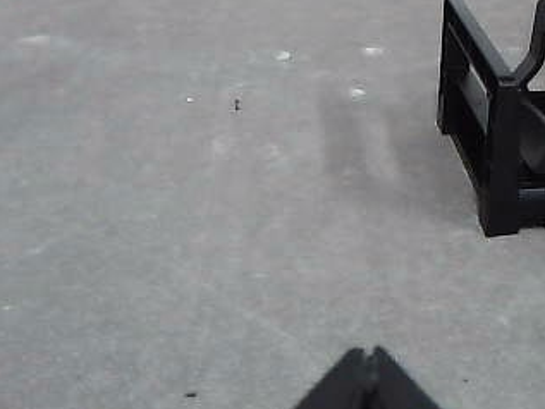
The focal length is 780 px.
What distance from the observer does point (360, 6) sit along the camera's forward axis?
25.16 inches

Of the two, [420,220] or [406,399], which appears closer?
[406,399]

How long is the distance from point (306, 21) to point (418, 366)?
38.4 centimetres

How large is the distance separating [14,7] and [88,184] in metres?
0.31

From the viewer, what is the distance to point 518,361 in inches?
11.30

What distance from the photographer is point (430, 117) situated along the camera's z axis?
1.518 feet

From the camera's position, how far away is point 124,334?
0.32m

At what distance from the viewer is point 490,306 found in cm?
31.4

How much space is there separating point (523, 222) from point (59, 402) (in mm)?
213

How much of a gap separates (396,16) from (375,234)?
301mm

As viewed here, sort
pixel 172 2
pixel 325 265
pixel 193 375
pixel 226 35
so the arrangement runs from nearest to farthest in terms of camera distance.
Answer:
pixel 193 375
pixel 325 265
pixel 226 35
pixel 172 2

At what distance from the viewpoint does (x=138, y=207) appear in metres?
0.40

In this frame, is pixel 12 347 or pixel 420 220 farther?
pixel 420 220

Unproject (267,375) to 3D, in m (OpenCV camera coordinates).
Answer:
(-0.002, 0.064, 0.293)

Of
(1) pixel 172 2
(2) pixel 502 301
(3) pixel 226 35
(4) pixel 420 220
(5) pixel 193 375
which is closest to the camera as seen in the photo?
(5) pixel 193 375

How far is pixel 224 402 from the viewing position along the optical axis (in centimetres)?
28.3

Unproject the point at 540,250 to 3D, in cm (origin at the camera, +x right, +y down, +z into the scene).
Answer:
(12.1, 2.1, 34.3)

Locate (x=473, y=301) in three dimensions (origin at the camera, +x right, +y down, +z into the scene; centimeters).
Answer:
(8.4, 4.1, 31.8)

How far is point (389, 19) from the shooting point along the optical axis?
608mm

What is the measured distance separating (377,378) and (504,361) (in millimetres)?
190

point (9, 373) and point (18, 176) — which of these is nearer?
point (9, 373)

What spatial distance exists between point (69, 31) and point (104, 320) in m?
0.35

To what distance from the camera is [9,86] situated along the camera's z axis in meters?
0.53
